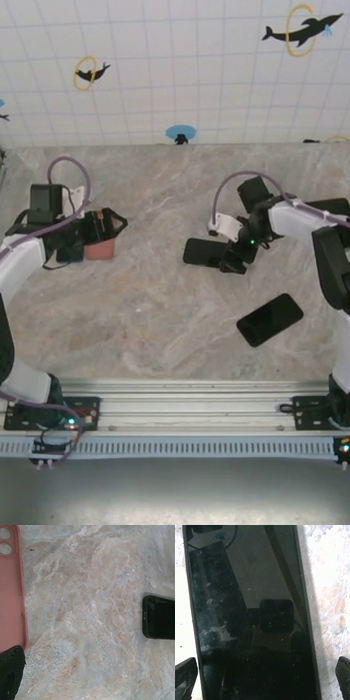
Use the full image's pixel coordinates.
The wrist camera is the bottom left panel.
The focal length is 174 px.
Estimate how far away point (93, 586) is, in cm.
24.9
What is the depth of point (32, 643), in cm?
19.2
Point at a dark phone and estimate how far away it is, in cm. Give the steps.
Position in the image: (169, 618)
Opposite edges: (168, 638), (171, 599)
Size in the image = √((171 − 168)² + (638 − 599)²) = 39 px
Real size ≈ 7.4 cm
Depth = focal length × real size / size in the image = 174 × 7.4 / 39 = 33.0 cm
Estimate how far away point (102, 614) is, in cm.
25.0
